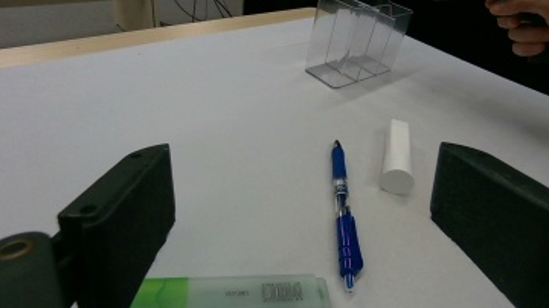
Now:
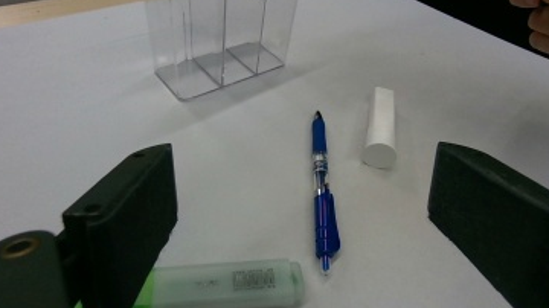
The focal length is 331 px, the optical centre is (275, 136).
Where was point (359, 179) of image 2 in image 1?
[378, 203]
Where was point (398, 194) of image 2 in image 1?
[417, 219]
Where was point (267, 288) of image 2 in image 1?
[295, 301]
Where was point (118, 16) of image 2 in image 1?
[150, 52]
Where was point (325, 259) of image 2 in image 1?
[349, 277]
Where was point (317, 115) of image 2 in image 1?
[336, 143]
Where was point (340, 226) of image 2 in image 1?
[362, 247]
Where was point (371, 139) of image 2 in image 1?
[389, 166]
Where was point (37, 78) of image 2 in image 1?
[78, 104]
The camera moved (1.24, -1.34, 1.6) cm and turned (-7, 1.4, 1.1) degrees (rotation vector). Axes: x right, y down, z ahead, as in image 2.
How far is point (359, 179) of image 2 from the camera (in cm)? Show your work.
In image 1: (378, 203)
Lens distortion: small
Without the rotation = (378, 203) rotated by (7, -1.4, -1.1) degrees = (368, 160)
Disparity in y = 160 − 179 = -19 px
Pixels from centre = 160 − 136 = 24 px
Depth = (focal length × move down − pixels from centre × move ahead) ÷ disparity = (331 × (-1.34) − 24 × 1.6) ÷ (-19) = (-443.54 − 38.4) ÷ (-19) = -481.94 ÷ (-19) = 25.4 cm
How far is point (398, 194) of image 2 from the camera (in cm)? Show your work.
In image 1: (417, 219)
Lens distortion: small
Without the rotation = (417, 219) rotated by (7, -1.4, -1.1) degrees = (406, 174)
Disparity in y = 174 − 194 = -20 px
Pixels from centre = 174 − 136 = 38 px
Depth = (focal length × move down − pixels from centre × move ahead) ÷ disparity = (331 × (-1.34) − 38 × 1.6) ÷ (-20) = (-443.54 − 60.8) ÷ (-20) = -504.34 ÷ (-20) = 25.2 cm
